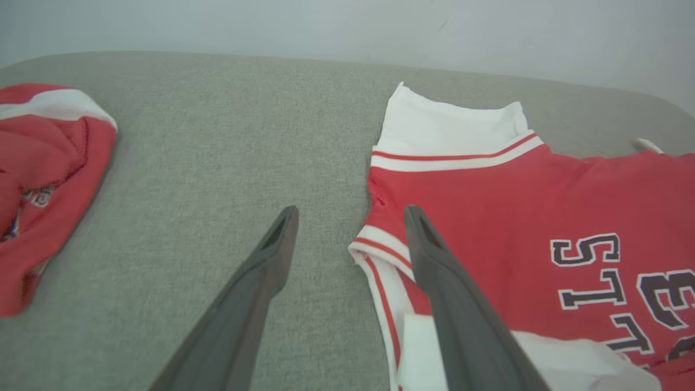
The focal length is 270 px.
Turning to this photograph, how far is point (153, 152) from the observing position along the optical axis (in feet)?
0.63

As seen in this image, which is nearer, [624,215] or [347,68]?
[624,215]

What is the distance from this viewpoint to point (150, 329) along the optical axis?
0.14 m

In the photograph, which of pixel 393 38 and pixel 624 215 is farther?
pixel 393 38

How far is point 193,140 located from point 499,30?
530mm

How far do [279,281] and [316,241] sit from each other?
0.277 feet

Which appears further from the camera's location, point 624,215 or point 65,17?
point 65,17

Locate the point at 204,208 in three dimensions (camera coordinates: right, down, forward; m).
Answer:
(-0.094, 0.001, 0.173)

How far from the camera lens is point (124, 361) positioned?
0.13 metres

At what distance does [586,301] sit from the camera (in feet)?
0.56

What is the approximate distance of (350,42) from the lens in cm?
44.1

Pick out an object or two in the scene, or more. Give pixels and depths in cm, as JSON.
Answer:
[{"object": "garment", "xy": [516, 206], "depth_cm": 20.7}]

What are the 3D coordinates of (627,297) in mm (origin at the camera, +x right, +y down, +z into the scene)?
(203, 66, 178)

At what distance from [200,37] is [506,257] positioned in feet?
1.68

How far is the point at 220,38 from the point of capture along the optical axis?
1.346ft

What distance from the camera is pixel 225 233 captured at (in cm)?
16.6

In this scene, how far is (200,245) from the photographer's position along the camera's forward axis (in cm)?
16.0

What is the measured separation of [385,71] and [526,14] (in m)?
0.34
